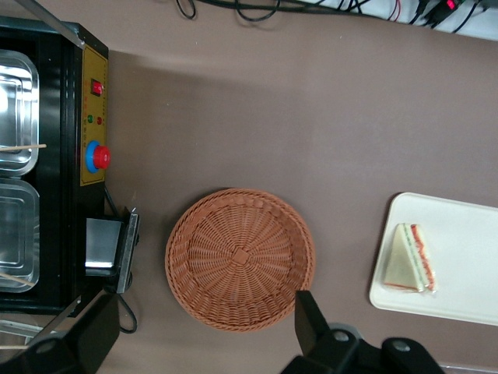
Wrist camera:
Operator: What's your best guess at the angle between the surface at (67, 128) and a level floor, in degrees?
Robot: approximately 13 degrees
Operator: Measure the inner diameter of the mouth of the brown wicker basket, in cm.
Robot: approximately 27.5 cm
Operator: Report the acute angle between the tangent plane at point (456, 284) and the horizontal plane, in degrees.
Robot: approximately 0 degrees
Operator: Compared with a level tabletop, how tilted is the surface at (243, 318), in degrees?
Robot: approximately 44 degrees
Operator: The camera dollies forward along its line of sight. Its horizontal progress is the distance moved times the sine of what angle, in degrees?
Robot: approximately 7 degrees
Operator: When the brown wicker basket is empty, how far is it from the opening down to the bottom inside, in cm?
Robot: approximately 3.9 cm
